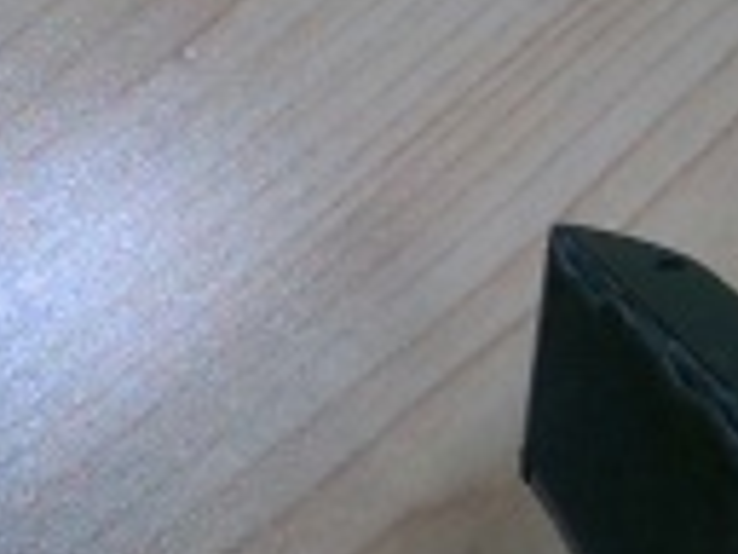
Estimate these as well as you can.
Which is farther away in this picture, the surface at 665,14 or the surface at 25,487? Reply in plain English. The surface at 665,14.
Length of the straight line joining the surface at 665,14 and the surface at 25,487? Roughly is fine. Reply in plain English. 94 mm or so.
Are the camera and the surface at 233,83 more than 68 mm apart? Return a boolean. True
